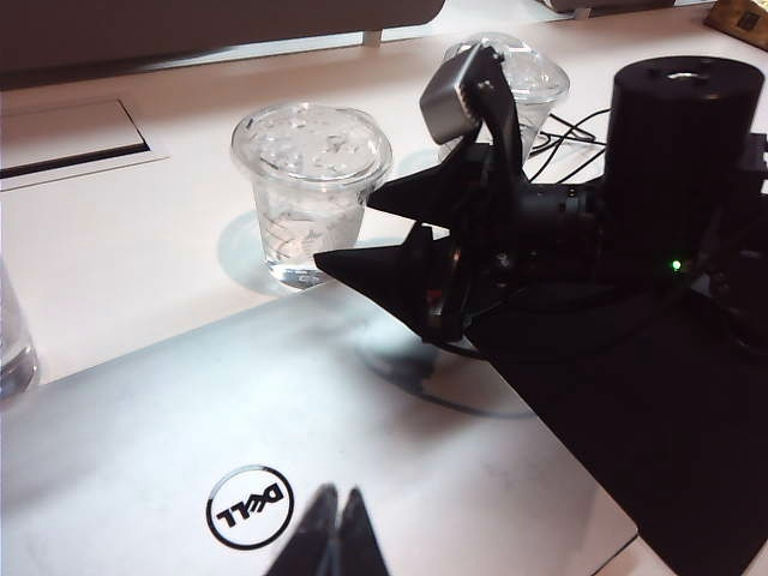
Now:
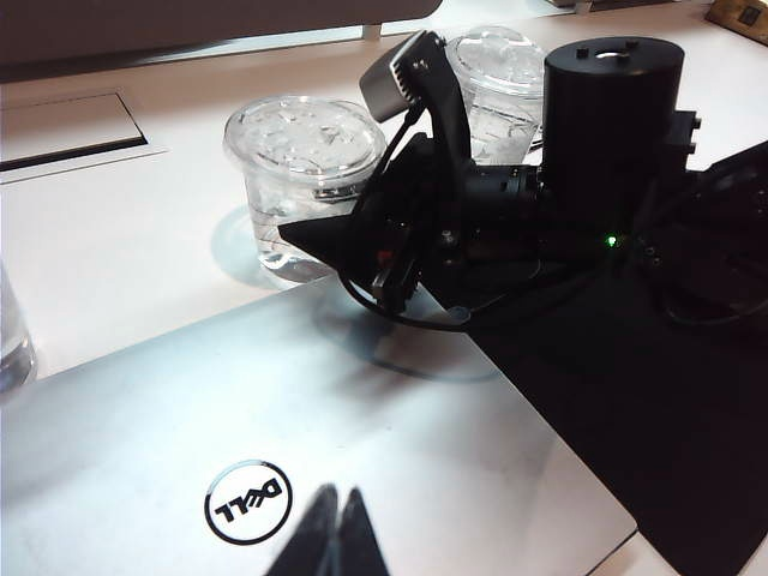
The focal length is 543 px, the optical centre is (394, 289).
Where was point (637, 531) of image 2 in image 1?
[638, 535]
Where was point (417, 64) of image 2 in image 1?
moved
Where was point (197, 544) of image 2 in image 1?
[198, 548]
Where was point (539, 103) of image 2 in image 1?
[537, 109]
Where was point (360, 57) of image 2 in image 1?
[363, 63]
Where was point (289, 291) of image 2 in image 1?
[294, 296]
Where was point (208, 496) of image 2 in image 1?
[209, 501]
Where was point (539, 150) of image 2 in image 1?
[539, 156]
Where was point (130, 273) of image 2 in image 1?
[131, 278]
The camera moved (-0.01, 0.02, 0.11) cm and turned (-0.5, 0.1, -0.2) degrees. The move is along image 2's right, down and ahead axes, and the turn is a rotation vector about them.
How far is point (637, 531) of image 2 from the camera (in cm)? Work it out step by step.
Same point in image 1: (638, 535)
Lens distortion: small
Without the rotation = (638, 535) rotated by (0.5, -0.1, 0.2) degrees = (635, 530)
Parallax in x = 635 - 637 = -2 px, too small to triangulate
Estimated depth ≈ 29.4 cm
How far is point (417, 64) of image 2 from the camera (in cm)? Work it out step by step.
Same point in image 1: it moved, so can't triangulate
Estimated depth ≈ 26.6 cm
